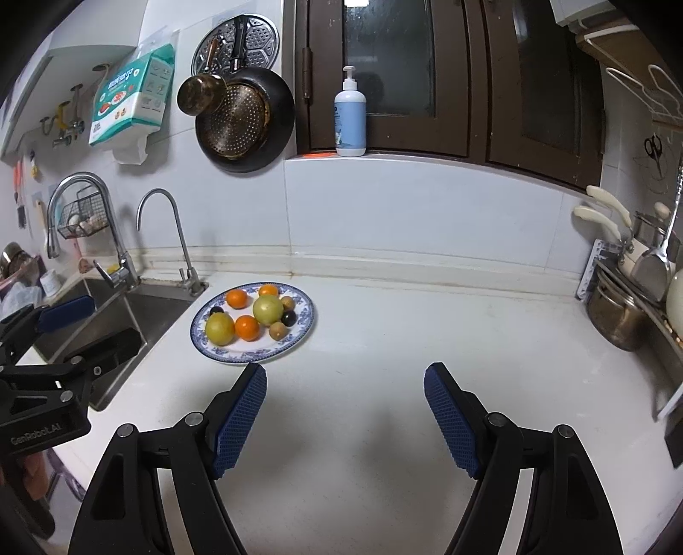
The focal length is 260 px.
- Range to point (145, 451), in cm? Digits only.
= 5.5
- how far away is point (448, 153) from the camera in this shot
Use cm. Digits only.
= 45.2
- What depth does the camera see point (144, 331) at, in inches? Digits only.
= 16.5
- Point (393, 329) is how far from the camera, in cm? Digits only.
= 41.5
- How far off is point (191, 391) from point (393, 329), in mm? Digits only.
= 320
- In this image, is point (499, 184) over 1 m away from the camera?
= no
